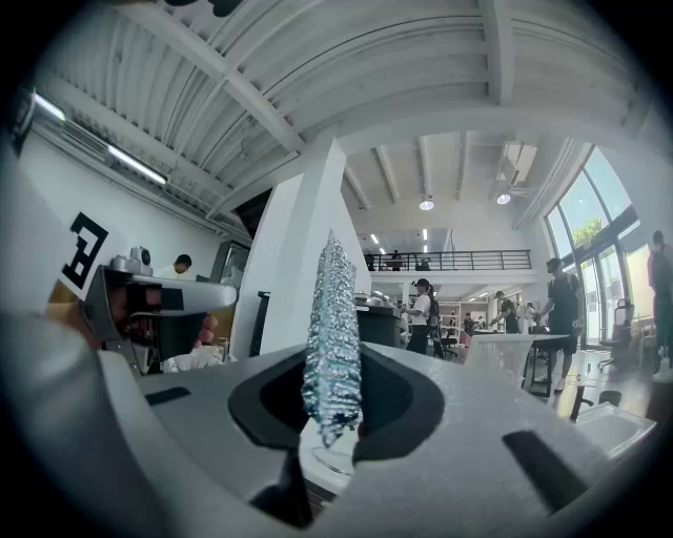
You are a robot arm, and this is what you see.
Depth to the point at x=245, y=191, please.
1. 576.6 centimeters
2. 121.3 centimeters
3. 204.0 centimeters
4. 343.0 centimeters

3

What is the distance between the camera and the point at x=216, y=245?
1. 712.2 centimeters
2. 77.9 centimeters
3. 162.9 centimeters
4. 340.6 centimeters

4

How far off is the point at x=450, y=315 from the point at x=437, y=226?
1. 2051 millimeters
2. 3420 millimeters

2

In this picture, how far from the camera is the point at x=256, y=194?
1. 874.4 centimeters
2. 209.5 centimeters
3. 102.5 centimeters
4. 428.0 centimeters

2

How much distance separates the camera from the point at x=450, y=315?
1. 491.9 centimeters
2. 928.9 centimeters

1

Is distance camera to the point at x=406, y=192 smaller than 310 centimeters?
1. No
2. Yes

1

